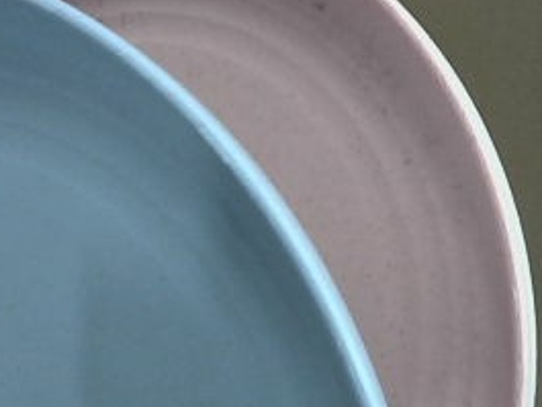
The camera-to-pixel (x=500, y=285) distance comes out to 21.0 centimeters.
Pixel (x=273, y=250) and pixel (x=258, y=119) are 8.1 centimeters apart.
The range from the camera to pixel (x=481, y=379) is 21.7 centimeters.
